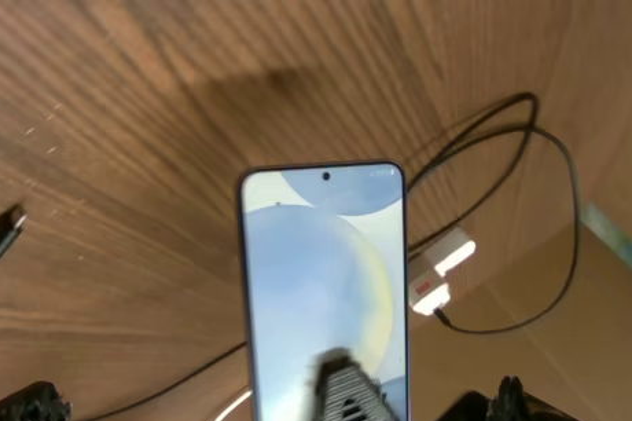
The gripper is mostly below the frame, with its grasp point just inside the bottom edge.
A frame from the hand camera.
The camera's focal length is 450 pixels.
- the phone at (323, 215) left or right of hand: right
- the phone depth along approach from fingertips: 10 cm
